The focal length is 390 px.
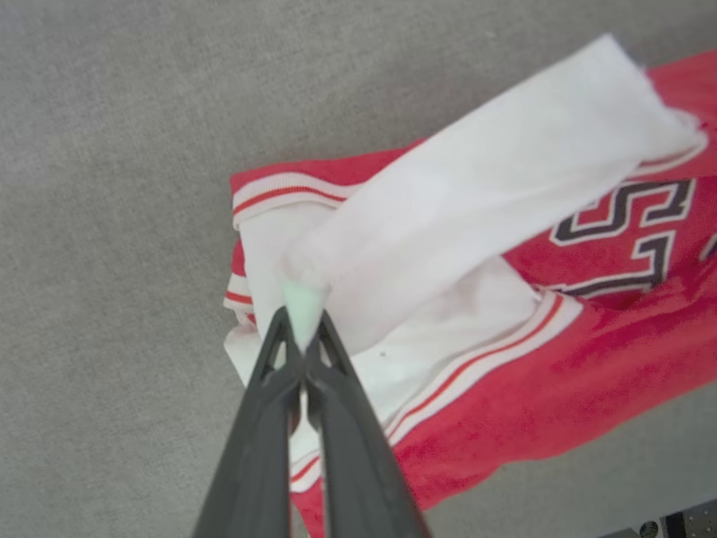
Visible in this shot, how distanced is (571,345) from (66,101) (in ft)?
0.879

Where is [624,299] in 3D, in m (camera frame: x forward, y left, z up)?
(0.192, -0.119, -0.013)

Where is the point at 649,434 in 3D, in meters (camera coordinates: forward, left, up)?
(0.215, -0.145, -0.083)

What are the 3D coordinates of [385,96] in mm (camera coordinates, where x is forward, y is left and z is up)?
(180, -12, 79)

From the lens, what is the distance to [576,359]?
0.623ft

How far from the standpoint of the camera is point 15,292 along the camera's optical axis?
0.183 m

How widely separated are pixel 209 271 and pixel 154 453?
102 millimetres

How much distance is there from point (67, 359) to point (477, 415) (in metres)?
0.207

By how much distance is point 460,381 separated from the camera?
0.188 metres

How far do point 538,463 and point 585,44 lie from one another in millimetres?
201

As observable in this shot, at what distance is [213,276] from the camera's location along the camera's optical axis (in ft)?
0.605

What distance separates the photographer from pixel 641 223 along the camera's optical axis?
0.609 ft

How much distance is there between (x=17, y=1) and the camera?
17.2 centimetres

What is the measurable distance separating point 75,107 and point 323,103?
0.125 metres

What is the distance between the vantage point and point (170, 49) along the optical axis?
17.5 cm

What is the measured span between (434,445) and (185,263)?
14.8 centimetres

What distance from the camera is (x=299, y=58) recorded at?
177mm

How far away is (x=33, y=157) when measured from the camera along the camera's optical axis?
17.8 centimetres
